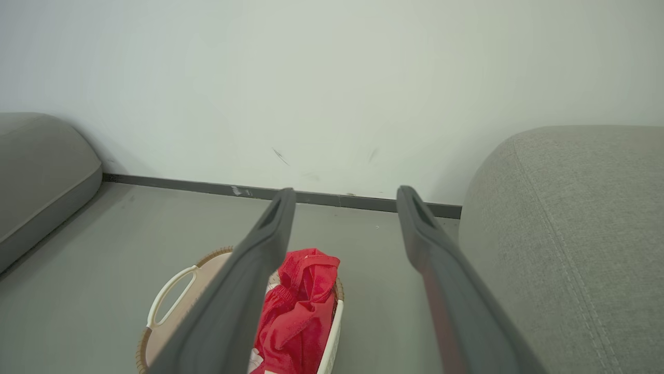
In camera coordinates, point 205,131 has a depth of 72 cm.
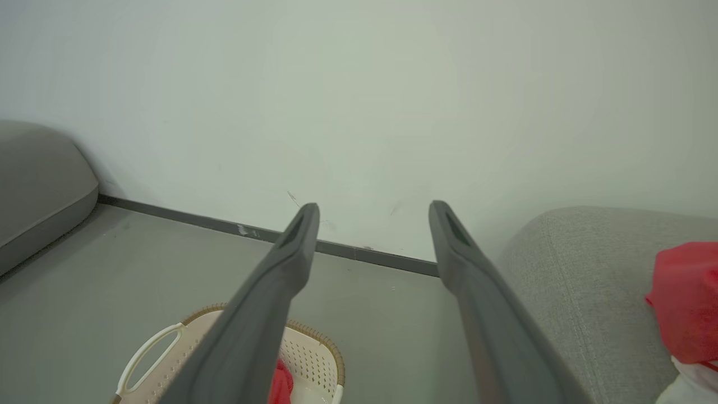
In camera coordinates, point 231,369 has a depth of 6 cm.
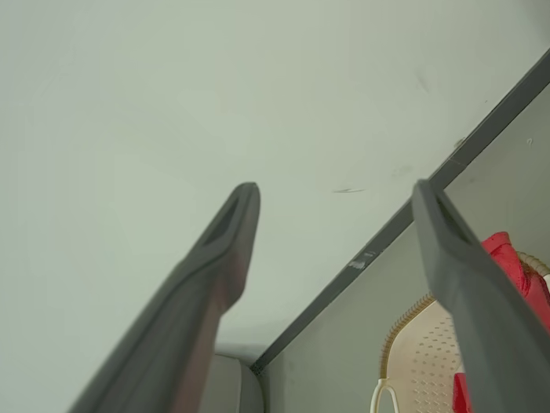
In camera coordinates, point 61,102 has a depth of 60 cm.
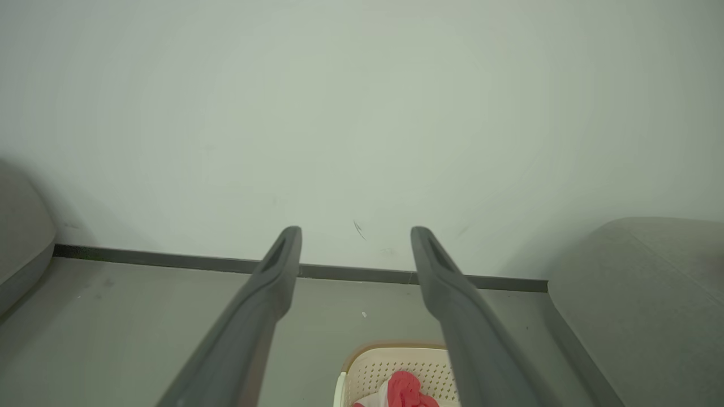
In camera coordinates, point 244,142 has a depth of 58 cm.
